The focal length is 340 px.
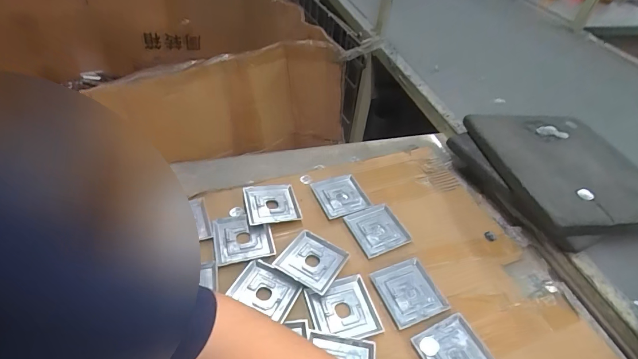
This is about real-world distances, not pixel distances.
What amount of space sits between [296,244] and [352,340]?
6.80 inches

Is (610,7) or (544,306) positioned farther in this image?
(610,7)

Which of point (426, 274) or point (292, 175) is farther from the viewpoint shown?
point (292, 175)

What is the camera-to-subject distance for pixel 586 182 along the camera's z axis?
0.605 m

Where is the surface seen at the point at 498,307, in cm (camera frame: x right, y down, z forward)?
(26.7, 19.1, 50.9)

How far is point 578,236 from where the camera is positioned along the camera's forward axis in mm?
537

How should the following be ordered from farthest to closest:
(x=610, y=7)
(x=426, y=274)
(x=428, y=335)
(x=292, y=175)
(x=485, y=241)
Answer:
(x=610, y=7) → (x=292, y=175) → (x=485, y=241) → (x=426, y=274) → (x=428, y=335)

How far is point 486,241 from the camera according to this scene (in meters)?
0.591

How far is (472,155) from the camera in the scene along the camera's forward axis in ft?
2.165

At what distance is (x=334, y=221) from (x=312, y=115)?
1.182 ft

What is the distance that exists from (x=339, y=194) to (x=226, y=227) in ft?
0.693

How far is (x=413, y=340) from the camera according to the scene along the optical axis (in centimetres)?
46.0

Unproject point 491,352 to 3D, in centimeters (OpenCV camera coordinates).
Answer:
(23.3, 23.3, 46.1)

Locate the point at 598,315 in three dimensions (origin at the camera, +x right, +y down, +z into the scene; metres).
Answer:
(0.413, 0.201, 0.506)

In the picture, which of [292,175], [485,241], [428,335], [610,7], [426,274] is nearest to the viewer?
[428,335]

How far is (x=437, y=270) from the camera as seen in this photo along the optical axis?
1.789 feet

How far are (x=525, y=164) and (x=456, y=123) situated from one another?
0.679 feet

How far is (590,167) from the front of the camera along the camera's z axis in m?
0.634

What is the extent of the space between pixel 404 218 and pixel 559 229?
234 mm

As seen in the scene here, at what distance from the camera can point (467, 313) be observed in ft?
1.631

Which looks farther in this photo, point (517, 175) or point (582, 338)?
point (517, 175)

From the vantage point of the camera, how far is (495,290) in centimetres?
52.9

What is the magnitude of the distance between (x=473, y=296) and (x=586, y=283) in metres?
0.177
